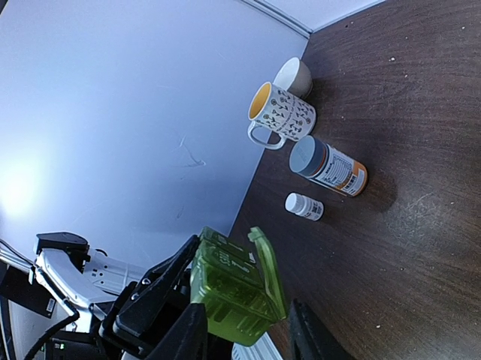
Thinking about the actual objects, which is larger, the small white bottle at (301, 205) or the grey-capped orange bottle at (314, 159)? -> The grey-capped orange bottle
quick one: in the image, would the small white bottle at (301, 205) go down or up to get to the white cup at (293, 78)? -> Up
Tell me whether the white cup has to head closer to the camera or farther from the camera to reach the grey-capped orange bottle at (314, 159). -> Closer
